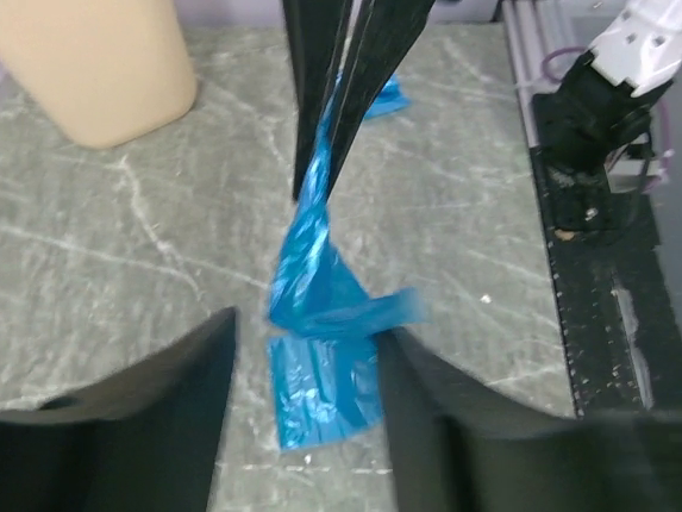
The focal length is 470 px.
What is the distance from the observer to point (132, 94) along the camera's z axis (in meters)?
0.54

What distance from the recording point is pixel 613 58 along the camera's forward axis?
429 mm

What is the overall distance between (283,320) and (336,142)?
0.172 ft

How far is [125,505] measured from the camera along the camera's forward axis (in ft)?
0.22

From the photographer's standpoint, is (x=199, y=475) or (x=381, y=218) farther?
(x=381, y=218)

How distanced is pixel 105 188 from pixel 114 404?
56.6cm

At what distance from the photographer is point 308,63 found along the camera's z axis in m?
0.12

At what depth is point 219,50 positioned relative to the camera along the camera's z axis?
2.199 ft

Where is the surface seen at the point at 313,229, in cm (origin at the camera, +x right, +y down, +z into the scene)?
(-0.8, -0.8, 13.6)

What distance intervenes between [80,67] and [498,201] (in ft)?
1.58

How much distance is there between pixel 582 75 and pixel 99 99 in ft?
1.69

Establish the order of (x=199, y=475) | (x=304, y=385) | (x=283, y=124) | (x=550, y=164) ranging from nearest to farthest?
(x=199, y=475), (x=304, y=385), (x=550, y=164), (x=283, y=124)

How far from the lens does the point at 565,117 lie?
1.696 ft

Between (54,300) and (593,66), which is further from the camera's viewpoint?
(54,300)

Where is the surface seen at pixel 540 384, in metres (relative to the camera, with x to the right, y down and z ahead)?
(0.197, 0.126, 0.462)

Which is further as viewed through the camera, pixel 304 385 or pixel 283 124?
pixel 283 124

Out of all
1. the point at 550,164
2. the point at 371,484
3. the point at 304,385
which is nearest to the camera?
the point at 371,484

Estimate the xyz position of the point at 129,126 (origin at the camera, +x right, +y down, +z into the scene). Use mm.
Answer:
(-266, -162, 576)

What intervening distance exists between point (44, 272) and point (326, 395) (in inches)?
13.93

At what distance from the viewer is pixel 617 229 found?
1.732 feet

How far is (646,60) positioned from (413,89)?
284 millimetres

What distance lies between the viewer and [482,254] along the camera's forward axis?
0.52 meters

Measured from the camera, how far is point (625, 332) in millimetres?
480
